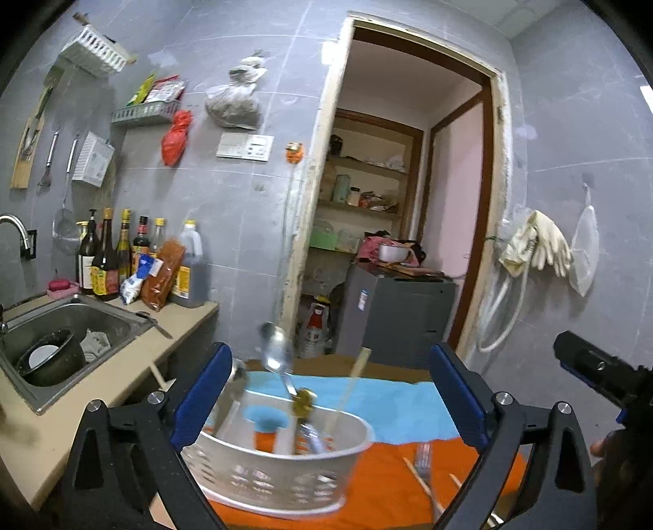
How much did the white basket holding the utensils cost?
Can't tell from the photo.
Tell me the distance from the viewpoint to the white utensil basket at x=282, y=469. Reply in plain English.
The camera sees the white utensil basket at x=282, y=469 at a depth of 14.8 cm.
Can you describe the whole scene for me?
A white basket with utensils in it sits on an orange and blue surface in the foreground, with black and blue gripper jaws on both sides. On the left, a counter holds a sink and a group of bottles, with small racks and utensils hanging on the gray tiled wall above. Through a doorway there are shelves and a dark gray appliance-like box, and pale gloves hang on the wall to the right.
Can you tell me whether the surface at x=124, y=329 or the metal spoon at x=278, y=355 is closer to the camera? Reply in plain English.
When the surface at x=124, y=329 and the metal spoon at x=278, y=355 are compared by distance to the camera, the closer is the metal spoon at x=278, y=355.
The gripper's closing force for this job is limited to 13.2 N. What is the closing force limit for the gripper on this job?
The closing force limit is 13.2 N.
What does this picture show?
It shows a gray-tiled kitchen with a sink and bottles on the left, an open doorway in the middle, and a white basket of utensils between black and blue gripper jaws in front.
I need the actual distance from the metal spoon at x=278, y=355 to the surface at x=316, y=296, not the on-screen one. Reply in plain English.
The distance separating the metal spoon at x=278, y=355 and the surface at x=316, y=296 is roughly 181.6 cm.
